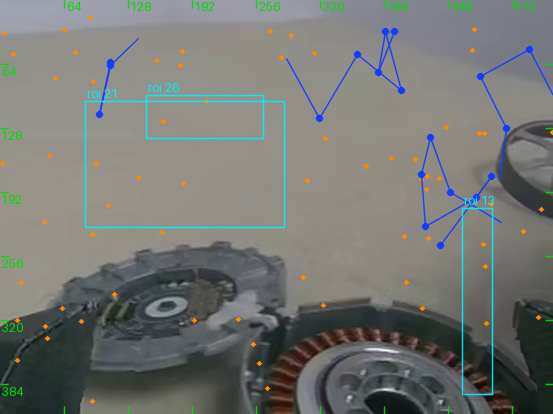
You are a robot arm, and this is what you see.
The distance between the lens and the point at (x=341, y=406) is 168 millimetres.
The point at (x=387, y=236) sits 320 millimetres from the camera.
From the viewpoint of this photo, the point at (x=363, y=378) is 179 millimetres away.
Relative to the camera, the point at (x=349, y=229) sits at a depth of 320 millimetres.
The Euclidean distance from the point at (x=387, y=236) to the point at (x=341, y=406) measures 162 millimetres.
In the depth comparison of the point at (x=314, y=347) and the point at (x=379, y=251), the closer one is the point at (x=314, y=347).
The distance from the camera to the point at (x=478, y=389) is 185 millimetres.
